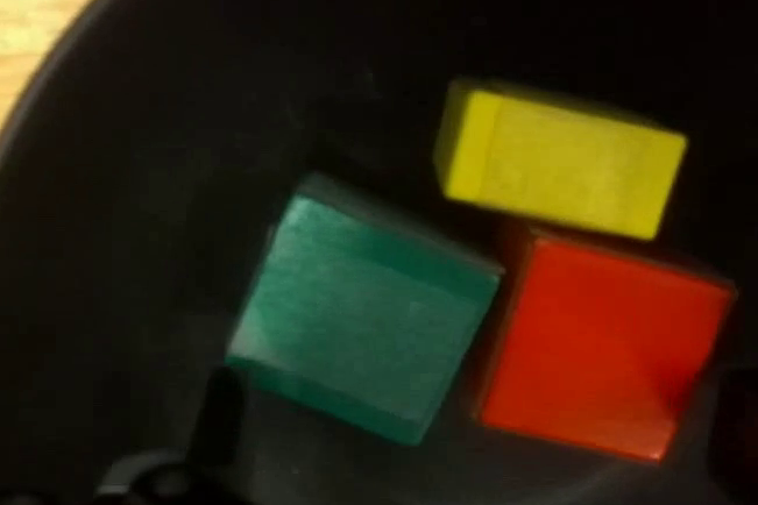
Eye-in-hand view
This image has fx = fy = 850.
<question>For a robot that picked up the green cube at x=374, y=291, which way would it carry it to reach the yellow painted oblong block at x=560, y=159, left or right in the frame?</question>
<answer>right</answer>
<question>The camera is staying still. Which way should the red painted cube at x=611, y=320 move so it's centred from side to side in the photo?</question>
<answer>left</answer>
<question>The green cube at x=374, y=291 narrower than 2 cm? (yes/no)</question>
<answer>no</answer>
